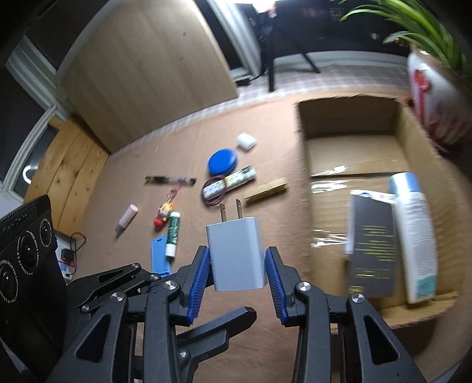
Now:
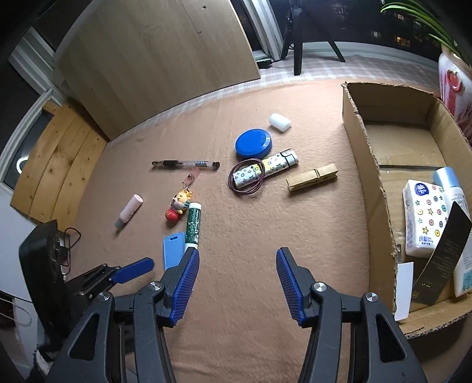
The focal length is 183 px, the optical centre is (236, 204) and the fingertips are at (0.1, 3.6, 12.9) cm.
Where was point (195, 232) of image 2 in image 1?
[174, 235]
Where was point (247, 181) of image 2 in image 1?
[213, 195]
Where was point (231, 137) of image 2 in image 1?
[207, 156]
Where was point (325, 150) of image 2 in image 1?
[281, 165]
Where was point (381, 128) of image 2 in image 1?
[341, 138]
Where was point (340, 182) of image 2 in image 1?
[290, 193]
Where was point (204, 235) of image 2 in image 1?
[181, 238]
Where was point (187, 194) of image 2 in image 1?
[170, 205]
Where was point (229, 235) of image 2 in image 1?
[199, 238]
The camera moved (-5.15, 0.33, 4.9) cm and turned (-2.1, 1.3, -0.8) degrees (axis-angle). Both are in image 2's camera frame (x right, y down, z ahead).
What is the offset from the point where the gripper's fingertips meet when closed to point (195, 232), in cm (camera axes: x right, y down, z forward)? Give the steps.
In image 1: (174, 235)
Lens distortion: too large to triangulate
Depth by eye: about 21.1 cm
Right of the camera: about -4.9 cm
Down from the camera: about 3.3 cm
Offset = (right, down, depth) - fingertips = (-4.9, 3.3, 21.1) - (0.1, 3.6, 12.9) = (-5.0, -0.3, 8.2) cm
If I closed now, would that point be between the fingertips? no
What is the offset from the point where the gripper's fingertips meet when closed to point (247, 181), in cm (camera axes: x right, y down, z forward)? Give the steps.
In image 1: (213, 195)
Lens distortion: small
With the camera's turn undone = (213, 195) rotated by (2.1, -1.3, 0.8) degrees = (209, 188)
Shift in x = 209 - 247 = -38 px
Pixels from centre = 209 - 236 = -27 px
Depth = (focal length * move right - pixels from centre * move ahead) / shift = (183 * (-5.15) - (-27) * 4.9) / (-38) = (-942.45 - (-132.3)) / (-38) = -810.15 / (-38) = 21.3 cm
Right of the camera = (x - centre x) * depth / focal length = (247 - 236) * 21.3 / 183 = 1.3 cm
Down from the camera = (y - centre y) * depth / focal length = (181 - 204) * 21.3 / 183 = -2.7 cm
Offset = (right, down, depth) - fingertips = (1.3, -2.7, 21.3) - (0.1, 3.6, 12.9) = (1.2, -6.3, 8.4) cm
If I closed now, would that point be between the fingertips? no
